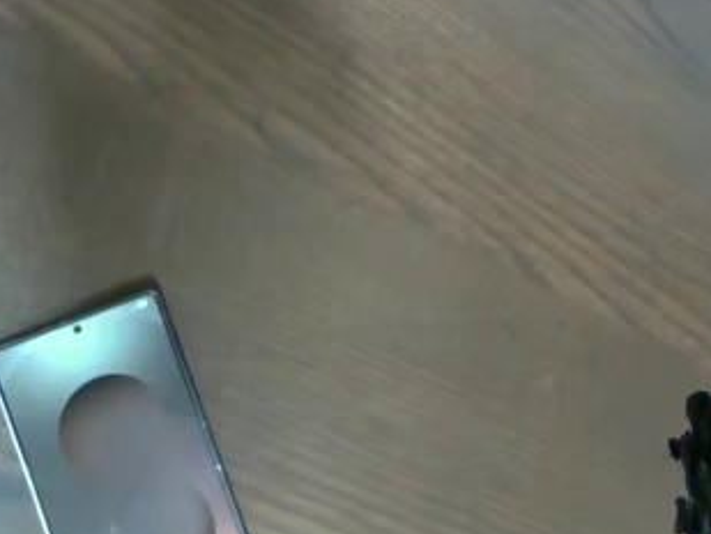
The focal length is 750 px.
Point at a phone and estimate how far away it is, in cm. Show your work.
Pixel: (93, 383)
Opposite edges: (34, 494), (208, 433)
Span in pixels = √((208 - 34)² + (494 - 433)²) = 184 px
Real span ≈ 7.9 cm
Distance from the camera = focal length · real span / span in pixels = 750 · 7.9 / 184 = 32.2 cm
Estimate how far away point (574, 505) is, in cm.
44.1
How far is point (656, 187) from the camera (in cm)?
52.2
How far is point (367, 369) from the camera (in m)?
0.400
